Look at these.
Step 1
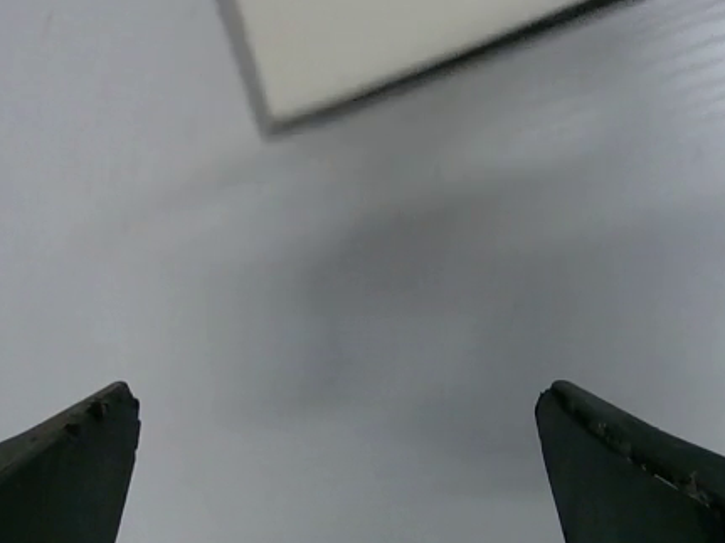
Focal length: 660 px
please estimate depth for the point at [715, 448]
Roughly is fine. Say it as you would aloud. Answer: Twenty centimetres.
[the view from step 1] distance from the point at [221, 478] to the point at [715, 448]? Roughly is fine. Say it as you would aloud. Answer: Eighteen centimetres.
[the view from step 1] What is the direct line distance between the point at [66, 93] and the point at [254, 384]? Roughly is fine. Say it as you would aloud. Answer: Thirteen centimetres.
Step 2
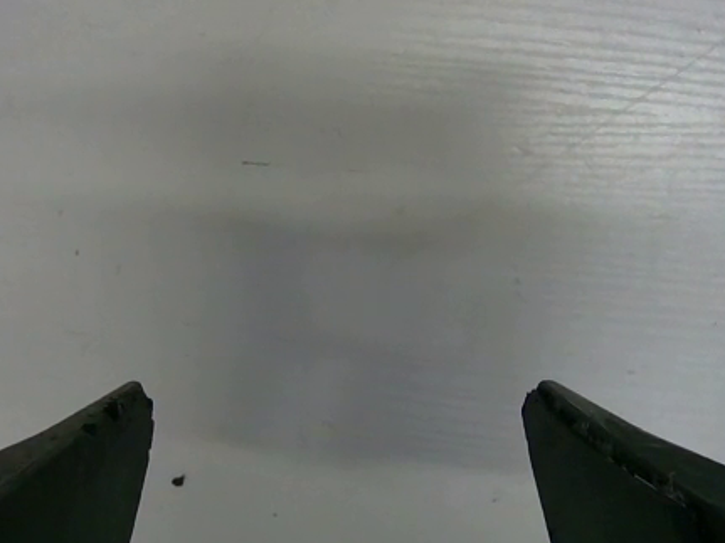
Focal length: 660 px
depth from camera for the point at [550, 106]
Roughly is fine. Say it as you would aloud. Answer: Twenty centimetres.
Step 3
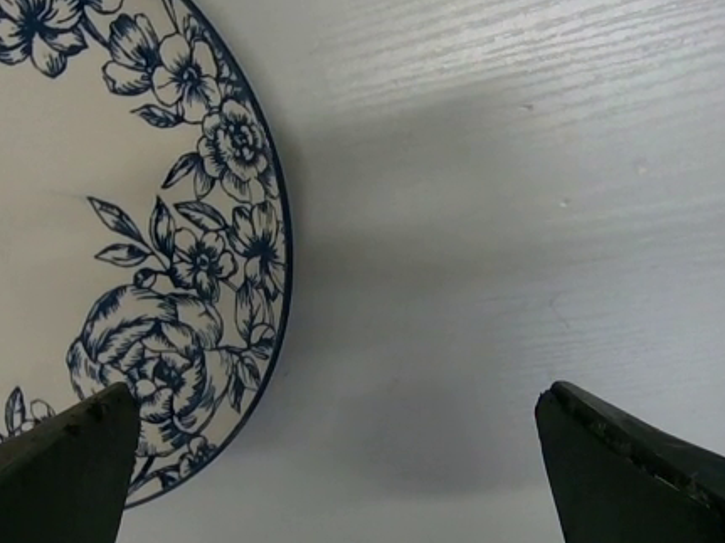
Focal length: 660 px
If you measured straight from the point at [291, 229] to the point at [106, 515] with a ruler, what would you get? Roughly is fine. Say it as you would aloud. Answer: Twelve centimetres.
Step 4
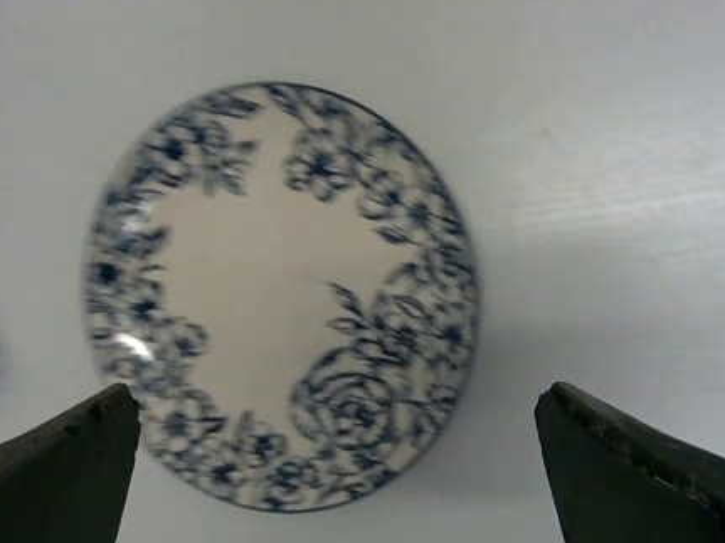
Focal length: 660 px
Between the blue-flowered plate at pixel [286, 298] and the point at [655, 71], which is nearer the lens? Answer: The point at [655, 71].
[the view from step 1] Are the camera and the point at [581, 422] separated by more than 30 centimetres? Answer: No.
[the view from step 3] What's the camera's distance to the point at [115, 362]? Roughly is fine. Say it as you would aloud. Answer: Twenty-four centimetres.
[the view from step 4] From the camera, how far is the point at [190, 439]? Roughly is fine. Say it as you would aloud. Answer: Thirty-six centimetres.
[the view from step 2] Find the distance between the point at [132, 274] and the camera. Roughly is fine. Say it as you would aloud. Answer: Twenty-four centimetres.
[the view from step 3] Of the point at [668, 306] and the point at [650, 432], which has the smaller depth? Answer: The point at [650, 432].
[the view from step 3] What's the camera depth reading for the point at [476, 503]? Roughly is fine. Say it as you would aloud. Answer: Twenty-four centimetres.
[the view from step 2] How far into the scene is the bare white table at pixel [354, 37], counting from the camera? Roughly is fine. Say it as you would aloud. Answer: Twenty-one centimetres.
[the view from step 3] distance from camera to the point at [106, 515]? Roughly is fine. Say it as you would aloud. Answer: Twelve centimetres.
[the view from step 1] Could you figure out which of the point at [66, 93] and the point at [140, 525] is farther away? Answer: The point at [140, 525].
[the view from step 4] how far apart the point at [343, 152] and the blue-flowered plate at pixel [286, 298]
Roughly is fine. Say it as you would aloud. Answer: Eight centimetres.
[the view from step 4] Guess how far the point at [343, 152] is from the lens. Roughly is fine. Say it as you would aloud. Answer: Thirty-two centimetres.
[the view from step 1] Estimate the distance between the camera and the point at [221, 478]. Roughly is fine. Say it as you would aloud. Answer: Twenty-seven centimetres.
